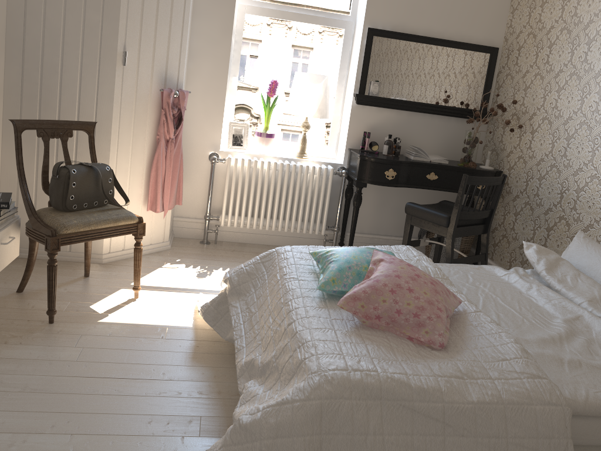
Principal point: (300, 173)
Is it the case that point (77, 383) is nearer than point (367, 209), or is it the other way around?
point (77, 383)

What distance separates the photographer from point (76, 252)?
320 cm

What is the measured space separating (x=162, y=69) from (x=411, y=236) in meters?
1.94

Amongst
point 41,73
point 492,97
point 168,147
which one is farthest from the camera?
point 492,97

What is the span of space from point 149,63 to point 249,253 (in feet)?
4.90

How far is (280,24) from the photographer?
4007 mm

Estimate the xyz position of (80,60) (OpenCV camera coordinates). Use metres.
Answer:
(-1.28, -0.66, 3.01)

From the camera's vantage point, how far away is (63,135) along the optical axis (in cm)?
280

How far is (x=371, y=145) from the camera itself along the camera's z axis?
3.93 m

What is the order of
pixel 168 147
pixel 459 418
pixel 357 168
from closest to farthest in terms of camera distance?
pixel 459 418
pixel 168 147
pixel 357 168

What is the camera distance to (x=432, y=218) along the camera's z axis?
3235 mm

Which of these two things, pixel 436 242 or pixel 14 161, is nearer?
pixel 14 161

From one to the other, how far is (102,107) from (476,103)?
9.04 feet

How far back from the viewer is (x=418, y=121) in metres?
4.04

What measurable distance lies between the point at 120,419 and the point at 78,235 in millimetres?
954

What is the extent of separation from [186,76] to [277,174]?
3.17 ft

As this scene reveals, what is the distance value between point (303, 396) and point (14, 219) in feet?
5.98

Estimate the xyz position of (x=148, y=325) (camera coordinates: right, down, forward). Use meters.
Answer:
(-0.74, 0.74, 2.53)

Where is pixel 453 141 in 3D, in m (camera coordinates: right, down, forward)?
(1.21, -0.25, 4.11)

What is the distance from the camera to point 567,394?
4.81 feet

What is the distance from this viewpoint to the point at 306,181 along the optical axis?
3833mm

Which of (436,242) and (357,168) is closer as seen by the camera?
(436,242)

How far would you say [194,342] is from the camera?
2.43m
